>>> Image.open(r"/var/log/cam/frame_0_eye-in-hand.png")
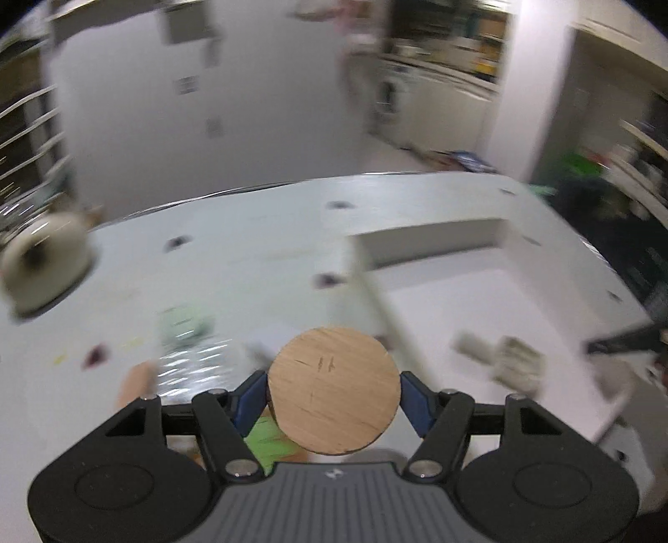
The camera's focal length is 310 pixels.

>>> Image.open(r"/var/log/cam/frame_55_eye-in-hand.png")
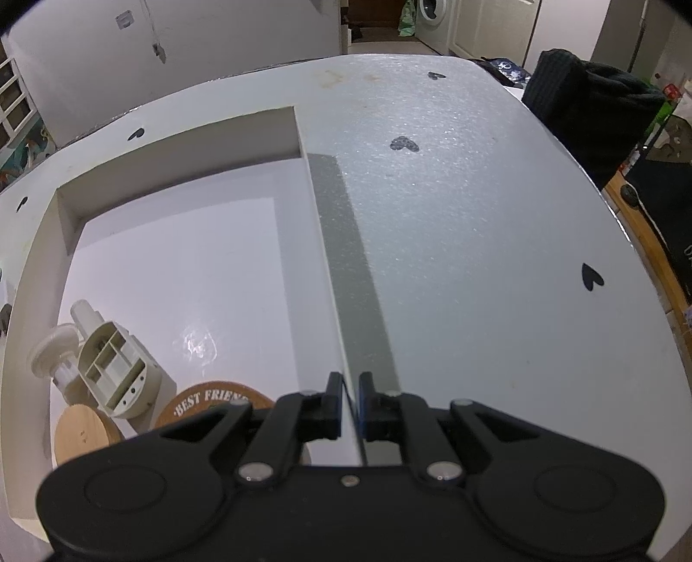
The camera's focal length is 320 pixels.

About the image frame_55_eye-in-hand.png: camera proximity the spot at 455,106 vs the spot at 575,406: The spot at 575,406.
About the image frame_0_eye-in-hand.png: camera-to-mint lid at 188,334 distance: 29 centimetres.
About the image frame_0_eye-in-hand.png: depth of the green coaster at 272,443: 24 centimetres.
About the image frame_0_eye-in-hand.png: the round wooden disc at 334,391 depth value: 13 centimetres.
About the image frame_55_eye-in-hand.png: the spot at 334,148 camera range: 28 centimetres.
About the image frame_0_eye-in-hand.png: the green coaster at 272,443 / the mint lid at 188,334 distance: 14 centimetres.
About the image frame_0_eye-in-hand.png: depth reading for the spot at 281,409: 12 centimetres.
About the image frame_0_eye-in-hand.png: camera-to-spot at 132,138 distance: 78 centimetres.
